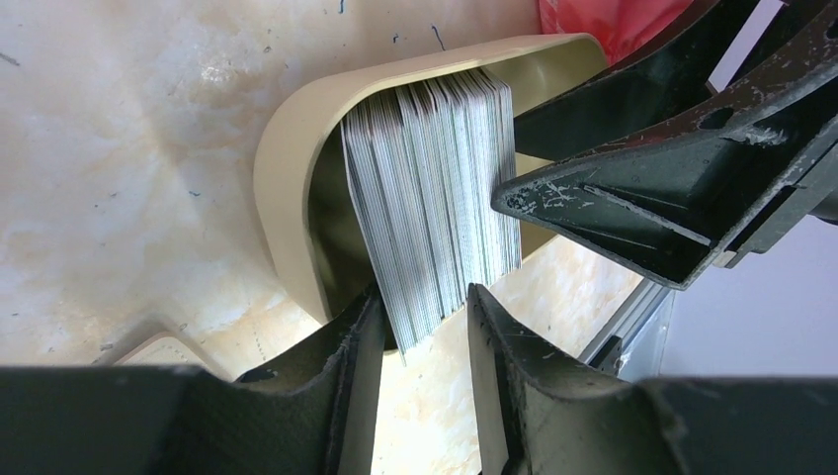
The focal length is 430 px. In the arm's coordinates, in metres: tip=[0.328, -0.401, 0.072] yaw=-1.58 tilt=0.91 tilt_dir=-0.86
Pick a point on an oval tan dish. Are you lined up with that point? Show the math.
Oval tan dish: pixel (543, 63)
Spot straight below the gripper: (417, 289)
Offset right in the image ≈ 0.122 m
Offset up in the image ≈ 0.081 m
Image right, in the arm's axes = (cos(yaw), sin(yaw)) = (cos(-1.58), sin(-1.58)) = (-0.009, -1.000)
Image up, in the arm's axes = (-sin(yaw), cos(yaw)) = (1.000, -0.009)
Move = offset right · image right + offset up · image up = 0.122 · (-0.009, -1.000) + 0.081 · (1.000, -0.009) = (0.080, -0.123) m
New position = tip + move = (0.328, -0.401) + (0.080, -0.123) = (0.408, -0.524) m
Distance to move = √(0.080² + (-0.123)²) = 0.147 m
Lined up (within 0.02 m)? 0.147 ≥ 0.02, so no
